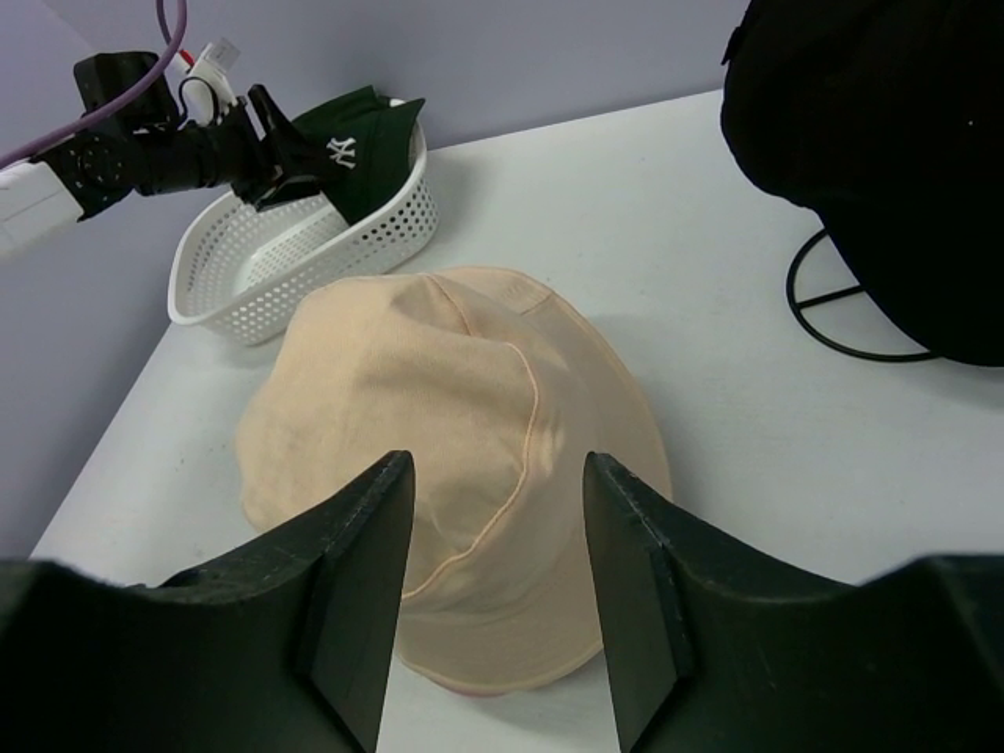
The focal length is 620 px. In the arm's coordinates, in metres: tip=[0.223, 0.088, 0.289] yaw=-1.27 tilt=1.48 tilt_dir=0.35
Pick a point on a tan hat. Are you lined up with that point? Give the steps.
Tan hat: pixel (468, 369)
Spot straight below the gripper: (710, 658)
Gap right in the picture ≈ -0.047 m
Gap up in the picture ≈ 0.083 m
Picture right, in the arm's axes = (cos(yaw), sin(yaw)) = (cos(-1.27), sin(-1.27)) = (0.296, -0.955)
Picture up, in the arm's axes = (-sin(yaw), cos(yaw)) = (0.955, 0.296)
Move = gap right × picture right + gap up × picture up = -0.047 × (0.296, -0.955) + 0.083 × (0.955, 0.296) = (0.065, 0.069) m
New position = tip + move = (0.223, 0.088) + (0.065, 0.069) = (0.288, 0.157) m
Length of the move = √(0.065² + 0.069²) = 0.095 m
Lined up (within 0.02 m)? 0.095 ≥ 0.02, so no
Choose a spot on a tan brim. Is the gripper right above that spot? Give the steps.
Tan brim: pixel (535, 643)
Spot straight below the gripper: (710, 658)
Gap right in the picture ≈ -0.081 m
Gap up in the picture ≈ 0.001 m
Picture right, in the arm's axes = (cos(yaw), sin(yaw)) = (cos(-1.27), sin(-1.27)) = (0.296, -0.955)
Picture up, in the arm's axes = (-sin(yaw), cos(yaw)) = (0.955, 0.296)
Move = gap right × picture right + gap up × picture up = -0.081 × (0.296, -0.955) + 0.001 × (0.955, 0.296) = (-0.023, 0.078) m
New position = tip + move = (0.223, 0.088) + (-0.023, 0.078) = (0.200, 0.166) m
Length of the move = √((-0.023)² + 0.078²) = 0.081 m
Lined up (within 0.02 m)? 0.081 ≥ 0.02, so no
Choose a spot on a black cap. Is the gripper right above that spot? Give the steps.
Black cap: pixel (863, 113)
Spot straight below the gripper: (710, 658)
Gap right in the picture ≈ 0.140 m
Gap up in the picture ≈ 0.192 m
Picture right, in the arm's axes = (cos(yaw), sin(yaw)) = (cos(-1.27), sin(-1.27)) = (0.296, -0.955)
Picture up, in the arm's axes = (-sin(yaw), cos(yaw)) = (0.955, 0.296)
Move = gap right × picture right + gap up × picture up = 0.140 × (0.296, -0.955) + 0.192 × (0.955, 0.296) = (0.225, -0.077) m
New position = tip + move = (0.223, 0.088) + (0.225, -0.077) = (0.448, 0.011) m
Length of the move = √(0.225² + (-0.077)²) = 0.238 m
Lined up (within 0.02 m)? 0.238 ≥ 0.02, so no
